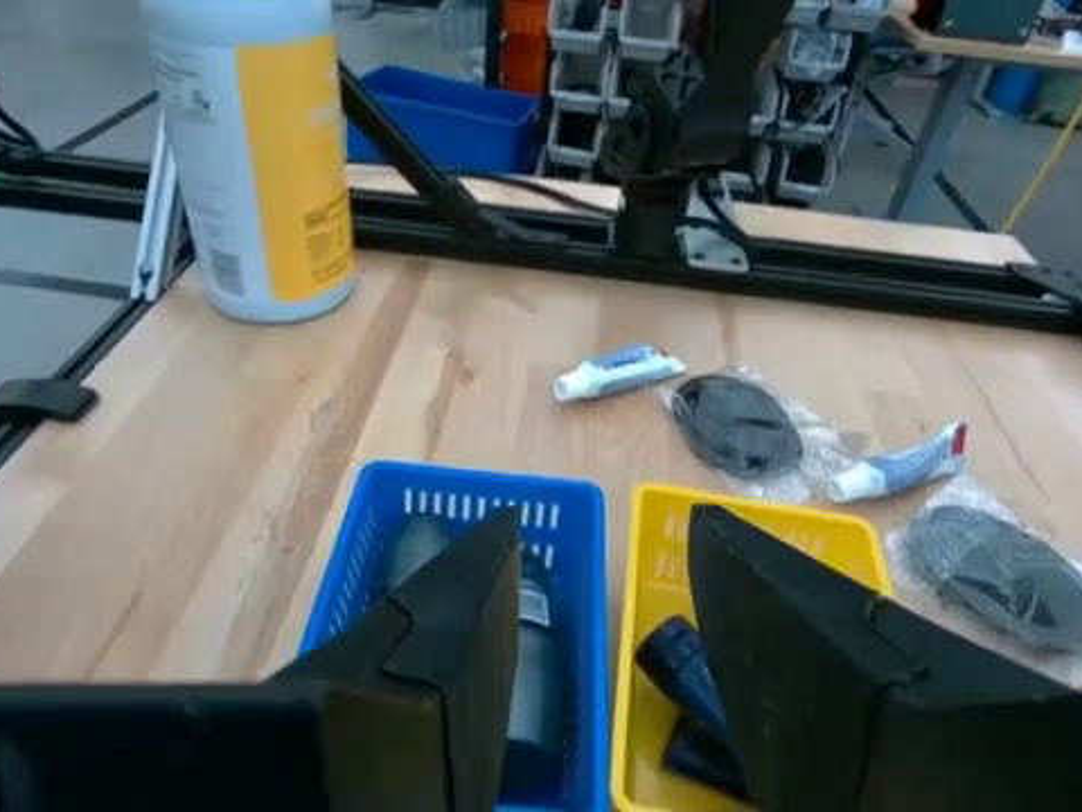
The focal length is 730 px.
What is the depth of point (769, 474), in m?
0.434
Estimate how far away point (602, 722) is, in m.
0.253
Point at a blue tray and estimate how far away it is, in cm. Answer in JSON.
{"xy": [404, 488], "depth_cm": 34.3}
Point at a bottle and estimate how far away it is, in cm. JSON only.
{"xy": [244, 53], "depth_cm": 40.1}
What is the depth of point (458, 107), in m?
2.282
